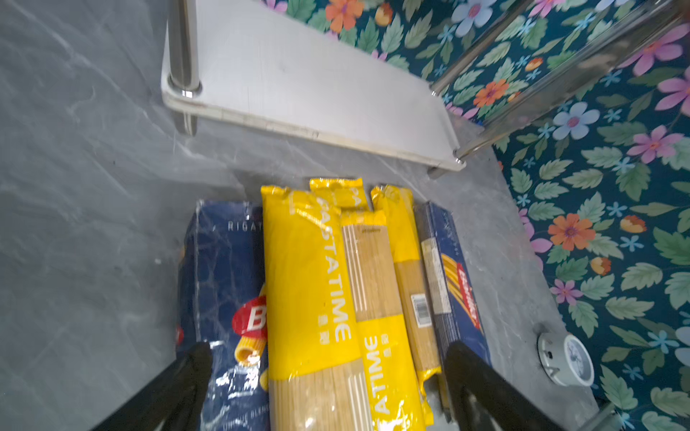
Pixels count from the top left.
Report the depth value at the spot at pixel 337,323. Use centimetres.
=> 21.0 centimeters
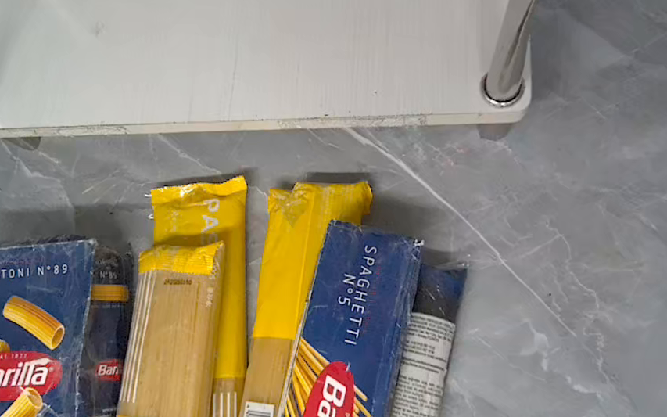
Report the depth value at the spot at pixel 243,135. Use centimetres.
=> 49.9 centimeters
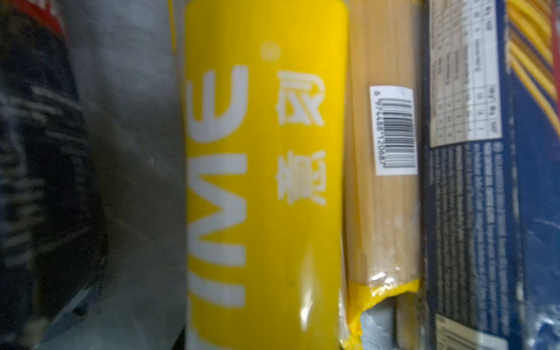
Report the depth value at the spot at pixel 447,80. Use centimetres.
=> 10.6 centimeters
